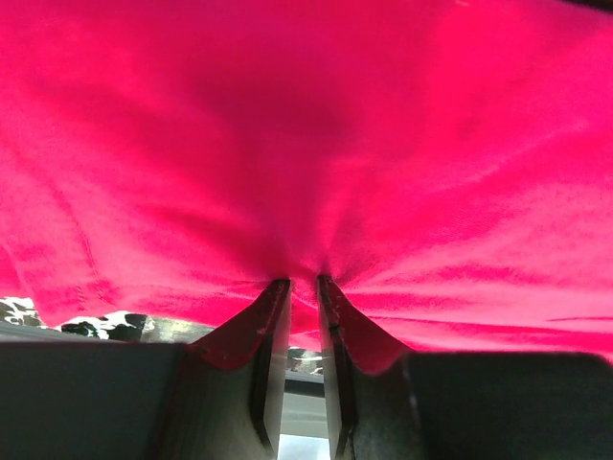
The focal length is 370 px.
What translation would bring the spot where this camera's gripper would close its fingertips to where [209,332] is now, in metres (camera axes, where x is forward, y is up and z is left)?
(0.037, -0.030, 0.047)

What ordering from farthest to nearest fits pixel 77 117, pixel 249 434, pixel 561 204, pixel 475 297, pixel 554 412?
pixel 475 297
pixel 561 204
pixel 77 117
pixel 249 434
pixel 554 412

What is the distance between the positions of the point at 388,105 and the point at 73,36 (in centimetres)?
7.3

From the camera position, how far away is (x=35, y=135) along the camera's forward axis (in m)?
0.097

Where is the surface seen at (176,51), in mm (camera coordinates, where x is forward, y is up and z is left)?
(83, 41, 29)

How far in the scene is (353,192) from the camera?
113 mm

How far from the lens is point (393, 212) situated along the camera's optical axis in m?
0.117

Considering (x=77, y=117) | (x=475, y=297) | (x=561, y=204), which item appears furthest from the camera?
(x=475, y=297)

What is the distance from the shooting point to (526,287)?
143 millimetres

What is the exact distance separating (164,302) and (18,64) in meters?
0.099

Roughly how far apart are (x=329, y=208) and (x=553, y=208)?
71 mm

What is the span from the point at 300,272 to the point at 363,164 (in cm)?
5.2

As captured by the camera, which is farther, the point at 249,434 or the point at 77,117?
the point at 77,117

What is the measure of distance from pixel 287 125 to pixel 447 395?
0.081 m

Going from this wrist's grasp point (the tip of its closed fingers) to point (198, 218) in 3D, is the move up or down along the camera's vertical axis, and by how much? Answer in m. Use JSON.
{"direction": "up", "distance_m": 0.024}

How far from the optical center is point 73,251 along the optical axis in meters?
0.133

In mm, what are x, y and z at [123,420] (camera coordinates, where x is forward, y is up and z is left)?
(30, -15, 15)

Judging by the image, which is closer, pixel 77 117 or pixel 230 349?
pixel 230 349

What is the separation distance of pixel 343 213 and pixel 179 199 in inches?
2.00

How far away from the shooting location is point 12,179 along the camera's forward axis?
0.109m

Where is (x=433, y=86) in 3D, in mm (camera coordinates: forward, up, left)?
(89, 35, -30)

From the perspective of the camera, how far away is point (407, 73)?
0.087 metres

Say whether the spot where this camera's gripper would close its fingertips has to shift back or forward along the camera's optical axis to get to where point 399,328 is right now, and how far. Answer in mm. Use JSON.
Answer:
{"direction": "forward", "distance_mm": 25}

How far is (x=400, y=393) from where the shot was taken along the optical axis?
0.112 ft

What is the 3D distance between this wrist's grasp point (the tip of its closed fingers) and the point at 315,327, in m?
0.028

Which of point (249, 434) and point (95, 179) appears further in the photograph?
point (95, 179)

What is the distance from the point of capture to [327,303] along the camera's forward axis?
0.355 ft
